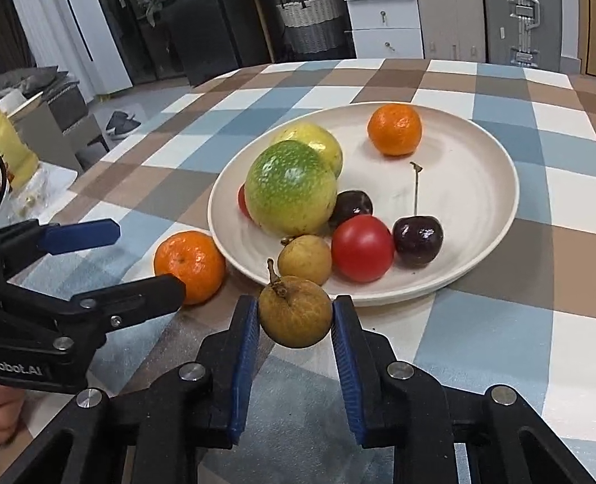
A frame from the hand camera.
Say how far pixel (540, 143) is from pixel (42, 12). Report lengths in centimetres. Number only.
382.4
What's nearer the camera in this picture, pixel (185, 60) or pixel (207, 301)?
pixel (207, 301)
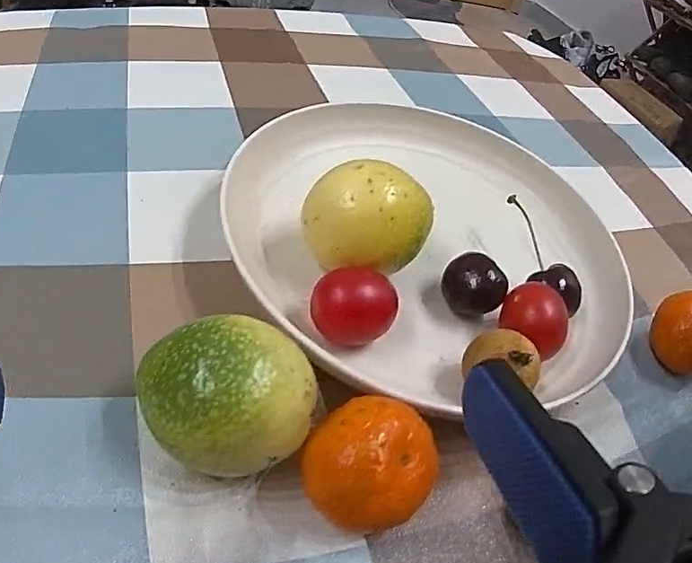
Say how far pixel (547, 318) is from pixel (273, 524). Report lengths in centimetres. Number only.
12.6
What's nearer the camera in this picture, pixel (273, 524) or pixel (682, 124)?
pixel (273, 524)
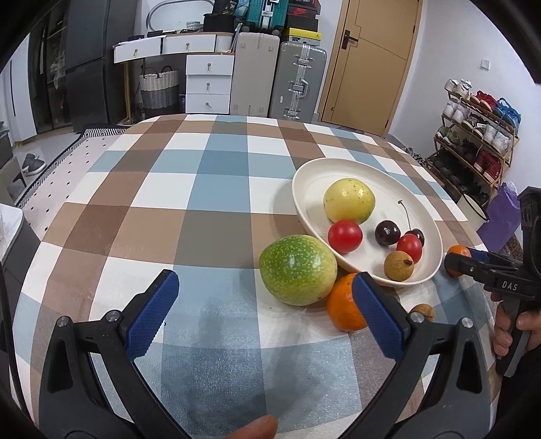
Say how far pixel (100, 316) is from pixel (136, 77). Report lengths in centimetres. Number only.
202.6
What's nearer the camera in this picture, pixel (213, 234) or pixel (433, 135)?
pixel (213, 234)
